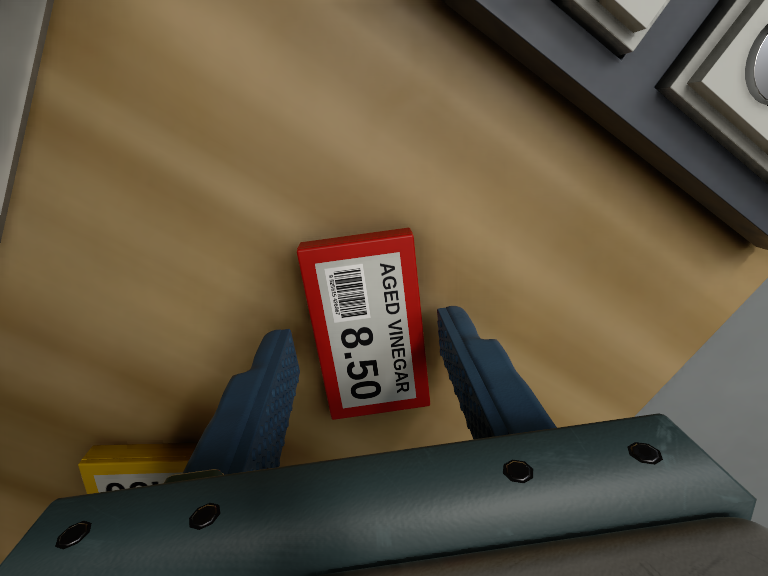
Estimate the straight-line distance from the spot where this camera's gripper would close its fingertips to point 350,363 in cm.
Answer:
1.5

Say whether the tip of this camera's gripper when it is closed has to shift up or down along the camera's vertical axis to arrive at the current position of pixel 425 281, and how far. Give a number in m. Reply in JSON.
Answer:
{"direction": "up", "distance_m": 0.023}

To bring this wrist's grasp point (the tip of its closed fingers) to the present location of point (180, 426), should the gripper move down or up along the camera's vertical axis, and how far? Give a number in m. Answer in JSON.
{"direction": "down", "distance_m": 0.043}

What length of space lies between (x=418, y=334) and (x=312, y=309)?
0.044 m

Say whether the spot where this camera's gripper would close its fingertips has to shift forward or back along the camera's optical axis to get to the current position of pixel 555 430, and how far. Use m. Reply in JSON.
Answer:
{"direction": "back", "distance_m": 0.089}

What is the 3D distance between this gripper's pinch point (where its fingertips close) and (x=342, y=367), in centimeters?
1.8

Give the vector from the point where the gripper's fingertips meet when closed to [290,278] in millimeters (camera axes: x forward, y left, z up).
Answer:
(6, 32, 24)

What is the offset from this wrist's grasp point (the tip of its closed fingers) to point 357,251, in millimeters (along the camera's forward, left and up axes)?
(-8, 3, 34)

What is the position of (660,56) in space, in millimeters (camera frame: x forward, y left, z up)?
(129, -87, 72)

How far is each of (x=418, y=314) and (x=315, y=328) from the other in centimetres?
4.1

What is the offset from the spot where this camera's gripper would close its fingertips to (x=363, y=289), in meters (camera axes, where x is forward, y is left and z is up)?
(-0.003, 0.001, 0.020)

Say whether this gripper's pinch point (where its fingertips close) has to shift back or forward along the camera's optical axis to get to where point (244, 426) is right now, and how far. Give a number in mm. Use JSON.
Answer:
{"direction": "back", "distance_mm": 57}

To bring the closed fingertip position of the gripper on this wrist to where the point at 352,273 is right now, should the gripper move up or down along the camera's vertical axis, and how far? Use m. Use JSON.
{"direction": "up", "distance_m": 0.026}

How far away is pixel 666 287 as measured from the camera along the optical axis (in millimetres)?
181

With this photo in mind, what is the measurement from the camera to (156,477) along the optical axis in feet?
0.608

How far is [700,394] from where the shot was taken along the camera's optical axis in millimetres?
218

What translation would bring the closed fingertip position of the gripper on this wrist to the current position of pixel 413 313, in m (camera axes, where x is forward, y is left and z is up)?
(0.002, -0.018, 0.010)

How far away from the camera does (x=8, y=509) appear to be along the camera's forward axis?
0.202 m

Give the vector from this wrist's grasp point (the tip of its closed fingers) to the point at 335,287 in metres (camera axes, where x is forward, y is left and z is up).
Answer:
(-0.004, 0.012, 0.021)

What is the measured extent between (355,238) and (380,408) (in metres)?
0.075
